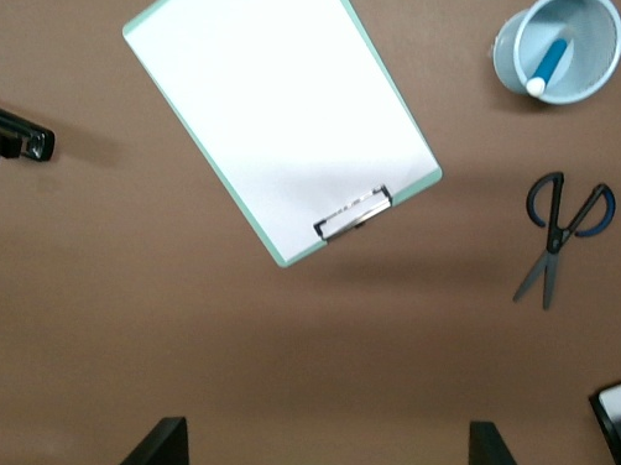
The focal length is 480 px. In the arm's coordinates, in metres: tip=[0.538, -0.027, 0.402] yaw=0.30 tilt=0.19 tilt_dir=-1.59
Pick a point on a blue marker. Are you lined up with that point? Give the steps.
Blue marker: at (536, 85)
Where the gripper would land: (372, 208)
Error right in the image ~ 0.139 m
Error up in the image ~ 0.125 m
Image right, in the arm's axes = (cos(yaw), sin(yaw)) = (cos(0.30), sin(0.30)) = (0.955, 0.296)
Image up, in the arm's axes = (-sin(yaw), cos(yaw)) = (-0.296, 0.955)
Move = error right * image right + error up * image up = 0.139 * (0.955, 0.296) + 0.125 * (-0.296, 0.955) = (0.096, 0.161) m
Target = tip + move = (0.538, -0.027) + (0.096, 0.161) = (0.634, 0.134) m
Distance to move = sqrt(0.096**2 + 0.161**2) = 0.187 m
Lined up (within 0.02 m)? 0.187 >= 0.02, so no
